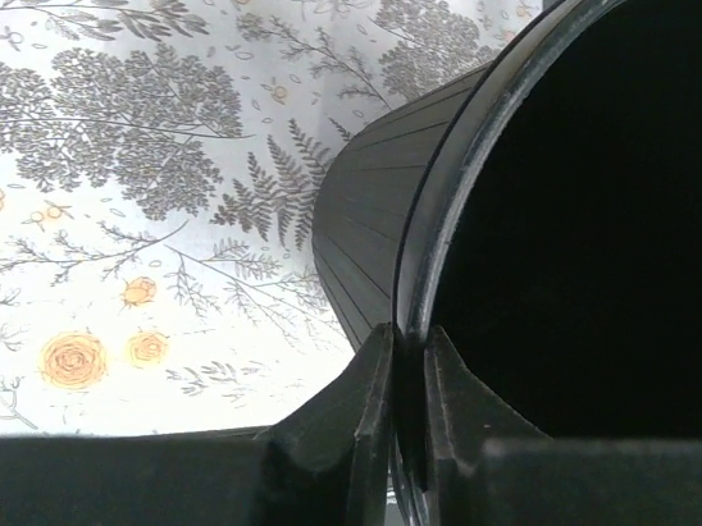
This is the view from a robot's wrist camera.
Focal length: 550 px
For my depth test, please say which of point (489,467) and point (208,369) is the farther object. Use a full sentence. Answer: As for point (489,467) and point (208,369), the farther away is point (208,369).
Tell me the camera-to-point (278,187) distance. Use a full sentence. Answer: In this image, the depth of point (278,187) is roughly 39.5cm.
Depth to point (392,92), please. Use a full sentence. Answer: The z-distance from the camera to point (392,92) is 41.5cm.
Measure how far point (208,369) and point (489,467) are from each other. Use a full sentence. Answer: The estimated distance from point (489,467) to point (208,369) is 38.7cm.
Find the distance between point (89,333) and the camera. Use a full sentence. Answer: Relative to the camera, point (89,333) sits at a depth of 36.7cm.
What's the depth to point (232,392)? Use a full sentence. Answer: From where the picture was taken, point (232,392) is about 40.9cm away.
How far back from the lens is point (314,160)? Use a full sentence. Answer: In this image, the depth of point (314,160) is roughly 40.1cm.
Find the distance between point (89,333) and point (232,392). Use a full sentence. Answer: Between point (89,333) and point (232,392), the distance is 10.2cm.
